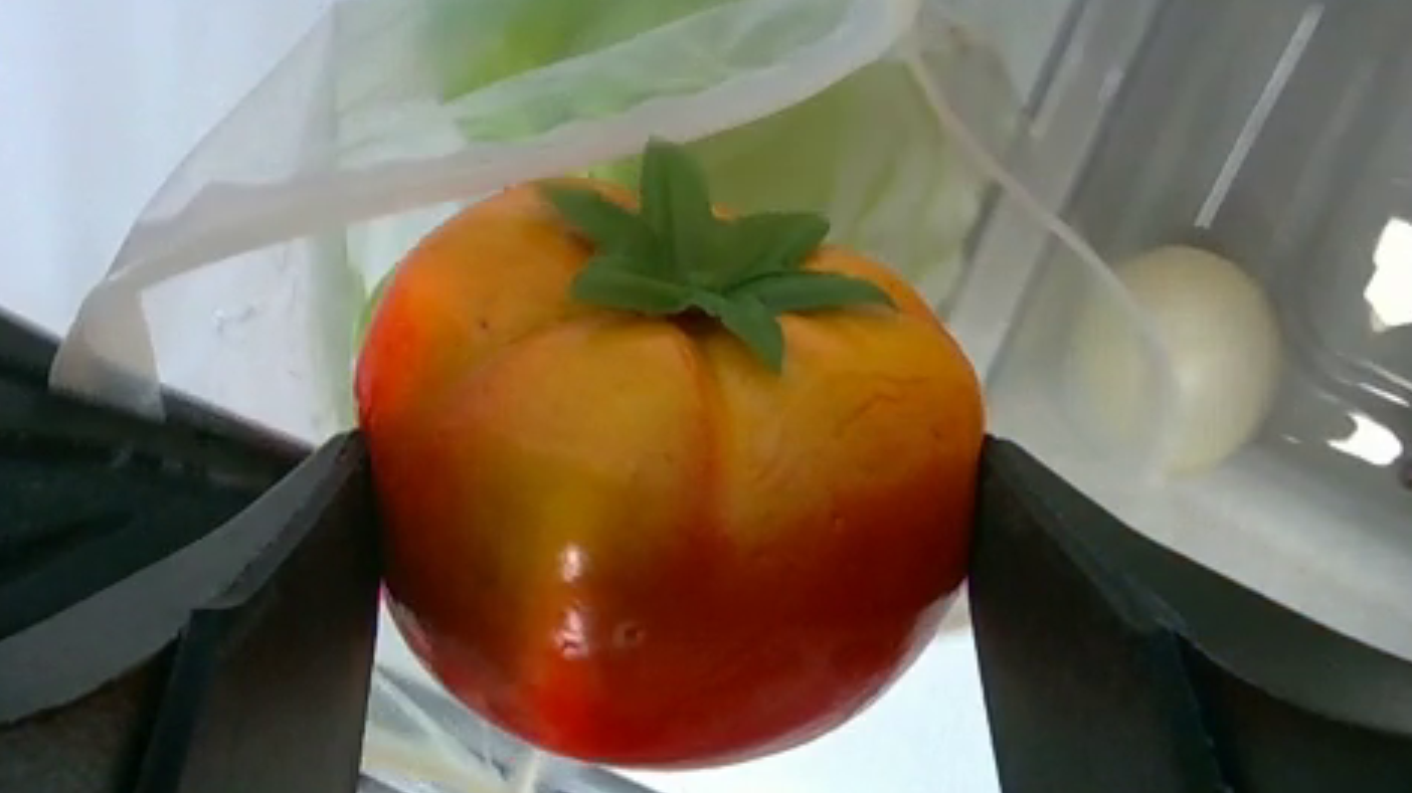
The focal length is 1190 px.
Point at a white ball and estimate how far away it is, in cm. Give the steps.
Location: (1211, 315)
Opposite edges: (1121, 442), (1238, 266)
Apparent size = √((1238 - 1121)² + (442 - 266)²) = 211 px
True size ≈ 5.1 cm
Distance from the camera = focal length · true size / apparent size = 1190 · 5.1 / 211 = 28.8 cm
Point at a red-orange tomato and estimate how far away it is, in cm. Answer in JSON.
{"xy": [668, 553], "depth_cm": 11.7}
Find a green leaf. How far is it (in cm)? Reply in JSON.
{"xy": [801, 290], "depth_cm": 13.3}
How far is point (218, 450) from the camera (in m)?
0.164
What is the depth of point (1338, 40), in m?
0.295
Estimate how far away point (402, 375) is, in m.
0.130
